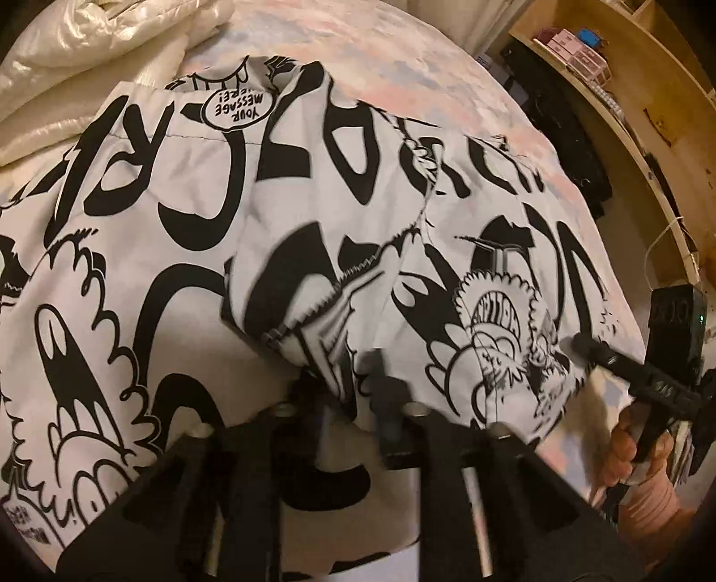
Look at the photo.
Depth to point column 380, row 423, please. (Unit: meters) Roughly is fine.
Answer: The depth is 0.08m.
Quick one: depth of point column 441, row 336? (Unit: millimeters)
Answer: 135mm.
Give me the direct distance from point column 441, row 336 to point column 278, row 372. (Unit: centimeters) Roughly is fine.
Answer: Approximately 8cm.
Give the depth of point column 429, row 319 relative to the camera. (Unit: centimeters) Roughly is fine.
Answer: About 14cm.
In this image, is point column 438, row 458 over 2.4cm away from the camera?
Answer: Yes.
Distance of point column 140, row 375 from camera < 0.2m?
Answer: Yes.
